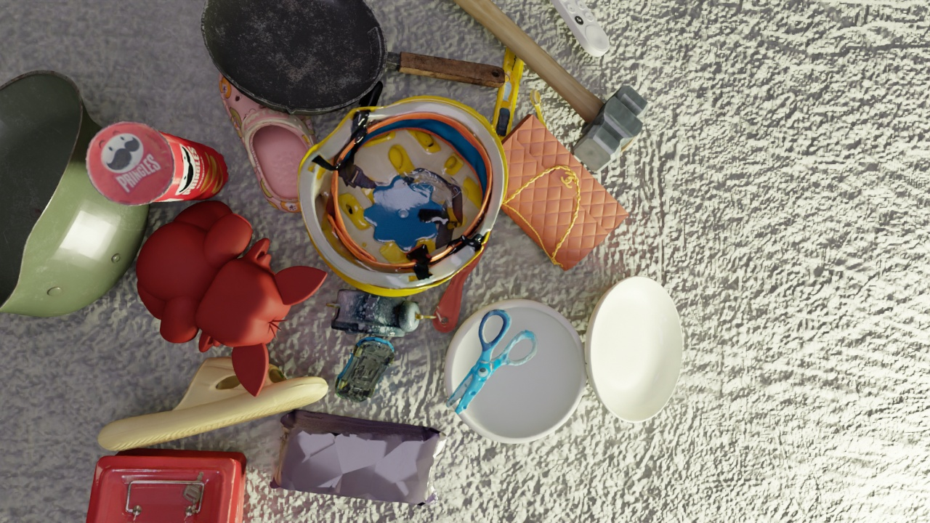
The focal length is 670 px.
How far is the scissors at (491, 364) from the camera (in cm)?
78.6
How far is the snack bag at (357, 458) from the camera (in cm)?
81.7
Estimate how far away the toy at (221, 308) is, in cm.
73.9
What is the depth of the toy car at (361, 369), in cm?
80.9
